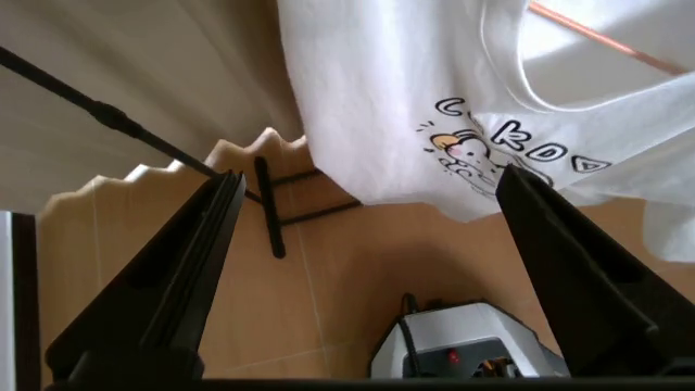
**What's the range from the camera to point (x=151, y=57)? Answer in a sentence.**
From the viewpoint of this photo, point (x=151, y=57) is 2.6 ft away.

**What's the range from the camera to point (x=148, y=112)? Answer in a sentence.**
From the viewpoint of this photo, point (x=148, y=112) is 3.2 ft away.

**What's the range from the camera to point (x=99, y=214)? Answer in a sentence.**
From the viewpoint of this photo, point (x=99, y=214) is 4.9 ft away.

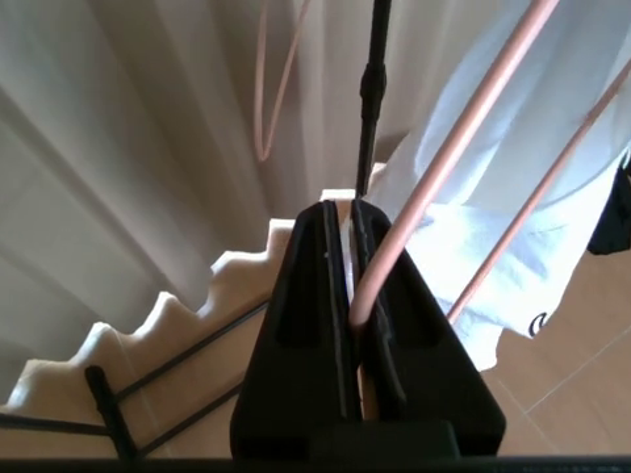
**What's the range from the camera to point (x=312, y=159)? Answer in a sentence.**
From the viewpoint of this photo, point (x=312, y=159) is 3.5 ft away.

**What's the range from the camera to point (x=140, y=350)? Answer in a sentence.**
From the viewpoint of this photo, point (x=140, y=350) is 4.0 ft away.

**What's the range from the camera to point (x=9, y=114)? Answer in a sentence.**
From the viewpoint of this photo, point (x=9, y=114) is 1.9 ft away.

